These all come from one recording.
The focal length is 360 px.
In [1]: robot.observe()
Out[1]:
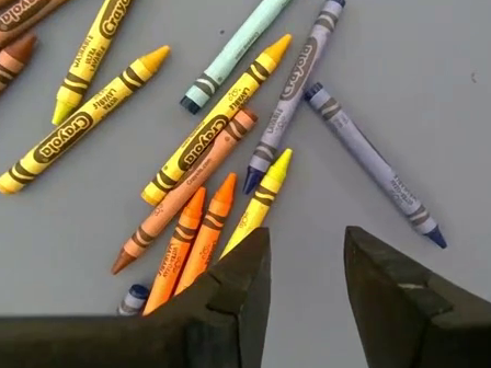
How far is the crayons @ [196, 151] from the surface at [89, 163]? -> Estimated: 4.8 centimetres.
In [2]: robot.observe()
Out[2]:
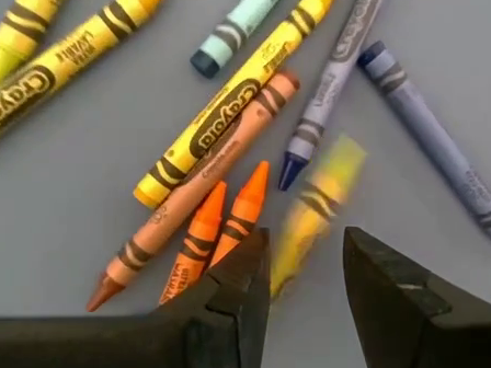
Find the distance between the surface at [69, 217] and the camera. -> It's 10.7 centimetres away.
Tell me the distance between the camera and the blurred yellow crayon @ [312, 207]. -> That's 11.3 centimetres.
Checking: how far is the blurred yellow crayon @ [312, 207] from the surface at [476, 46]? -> 8.0 centimetres or so.
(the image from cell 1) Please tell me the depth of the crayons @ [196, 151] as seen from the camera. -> 15.3 centimetres, roughly.
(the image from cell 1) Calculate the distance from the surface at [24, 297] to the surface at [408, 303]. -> Approximately 16.5 centimetres.
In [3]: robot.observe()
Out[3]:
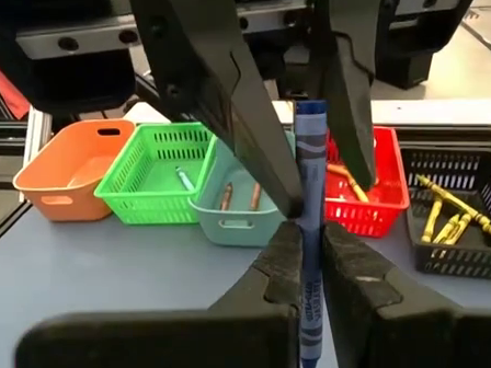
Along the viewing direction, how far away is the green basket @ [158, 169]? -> Depth: 50.1 centimetres.
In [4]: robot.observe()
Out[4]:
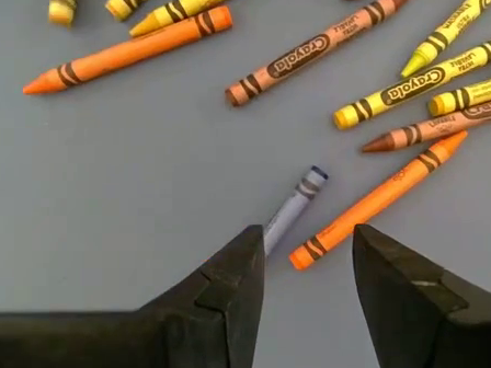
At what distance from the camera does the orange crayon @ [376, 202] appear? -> 14.4 centimetres.
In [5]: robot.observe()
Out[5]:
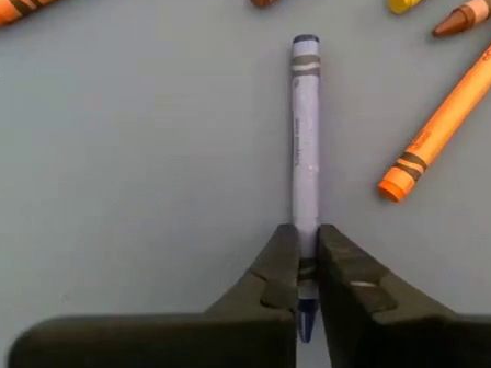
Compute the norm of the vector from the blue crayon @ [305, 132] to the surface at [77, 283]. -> I get 7.8 centimetres.
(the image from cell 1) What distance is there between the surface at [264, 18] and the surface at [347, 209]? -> roughly 8.9 centimetres
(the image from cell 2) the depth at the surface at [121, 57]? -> 10.6 centimetres, roughly.
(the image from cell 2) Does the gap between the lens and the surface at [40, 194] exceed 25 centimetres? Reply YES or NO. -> NO.
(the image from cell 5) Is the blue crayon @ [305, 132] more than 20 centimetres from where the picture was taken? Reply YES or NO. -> NO.
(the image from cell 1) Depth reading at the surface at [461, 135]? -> Around 15.0 centimetres.
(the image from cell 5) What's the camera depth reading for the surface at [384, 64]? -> Around 11.0 centimetres.
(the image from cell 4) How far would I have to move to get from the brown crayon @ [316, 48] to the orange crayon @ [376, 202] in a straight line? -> It comes to 6.8 centimetres.
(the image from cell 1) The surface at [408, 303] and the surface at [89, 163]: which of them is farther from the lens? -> The surface at [89, 163] is the farther one.
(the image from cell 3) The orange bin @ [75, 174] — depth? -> Estimated at 50.6 centimetres.
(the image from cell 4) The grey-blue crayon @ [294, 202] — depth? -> The grey-blue crayon @ [294, 202] sits about 15.0 centimetres away.
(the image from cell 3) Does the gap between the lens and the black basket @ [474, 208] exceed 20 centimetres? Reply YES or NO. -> YES.
